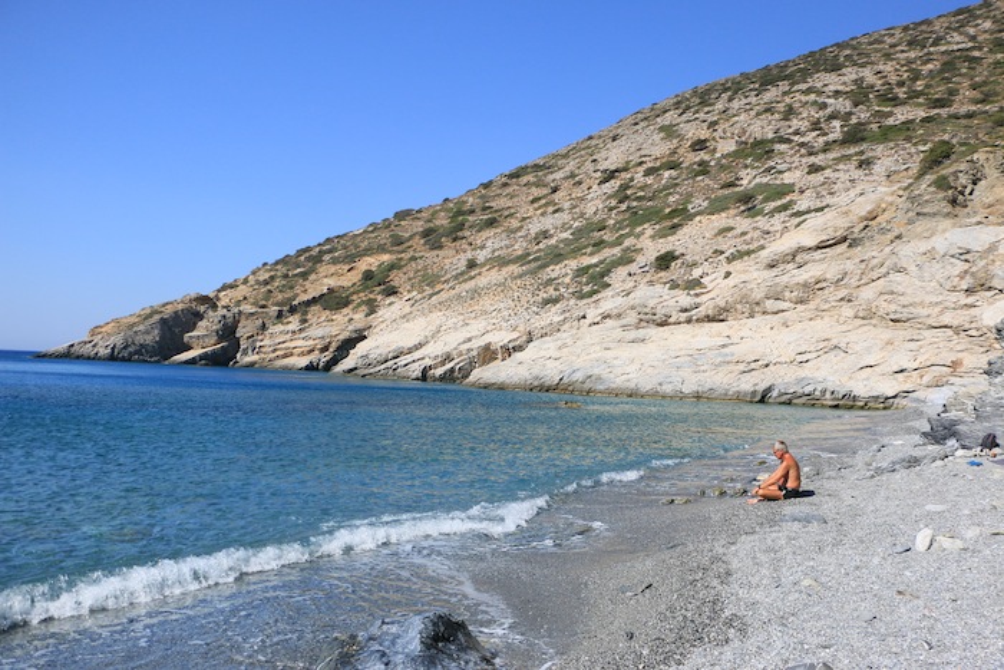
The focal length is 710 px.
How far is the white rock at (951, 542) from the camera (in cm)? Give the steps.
Endpoints: (934, 541), (965, 546)
Physical span ≈ 33.7 cm
Span in pixels = sqrt((965 - 934)^2 + (546 - 541)^2) = 31 px
Depth = focal length * physical span / span in pixels = 710 * 33.7 / 31 = 771.8 cm
